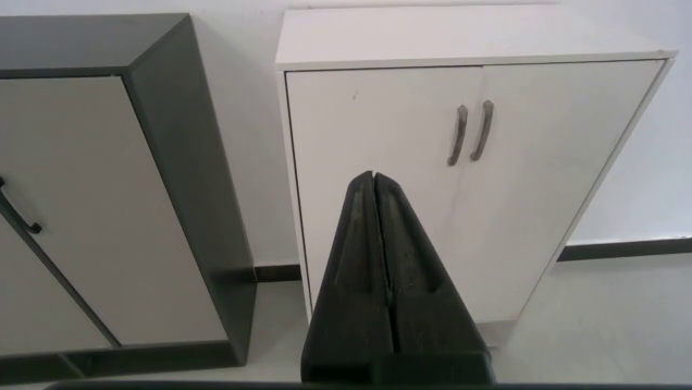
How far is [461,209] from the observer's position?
0.576m

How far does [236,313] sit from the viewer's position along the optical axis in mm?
807

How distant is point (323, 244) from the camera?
1.936 feet

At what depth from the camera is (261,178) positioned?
0.824 meters

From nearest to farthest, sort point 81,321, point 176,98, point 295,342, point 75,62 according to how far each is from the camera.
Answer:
point 75,62 < point 176,98 < point 81,321 < point 295,342

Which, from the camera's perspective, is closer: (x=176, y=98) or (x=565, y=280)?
(x=176, y=98)

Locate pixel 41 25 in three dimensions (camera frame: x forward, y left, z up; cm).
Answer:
(53.9, 46.0, 25.6)

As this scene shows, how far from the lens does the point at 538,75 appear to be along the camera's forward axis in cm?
44.8

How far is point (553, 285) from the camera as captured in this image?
40.78 inches

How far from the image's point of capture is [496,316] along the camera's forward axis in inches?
31.75

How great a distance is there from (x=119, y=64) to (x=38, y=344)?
660mm

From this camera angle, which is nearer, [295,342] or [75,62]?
[75,62]

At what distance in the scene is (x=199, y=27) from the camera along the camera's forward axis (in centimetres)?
61.6

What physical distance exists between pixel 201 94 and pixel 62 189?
0.266 meters

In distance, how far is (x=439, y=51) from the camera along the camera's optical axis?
0.437 meters

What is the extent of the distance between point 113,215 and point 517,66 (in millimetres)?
594

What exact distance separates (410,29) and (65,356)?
36.76 inches

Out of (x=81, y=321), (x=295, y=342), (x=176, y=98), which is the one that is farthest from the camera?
(x=295, y=342)

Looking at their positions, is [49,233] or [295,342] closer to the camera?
[49,233]

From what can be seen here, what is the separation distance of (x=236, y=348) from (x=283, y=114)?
59.6cm

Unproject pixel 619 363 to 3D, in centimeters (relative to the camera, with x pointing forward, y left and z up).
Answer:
(89.1, -69.4, -42.6)

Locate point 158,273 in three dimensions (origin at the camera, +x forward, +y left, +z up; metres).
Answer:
(0.614, 0.326, -0.137)

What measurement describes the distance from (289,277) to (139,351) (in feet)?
1.324
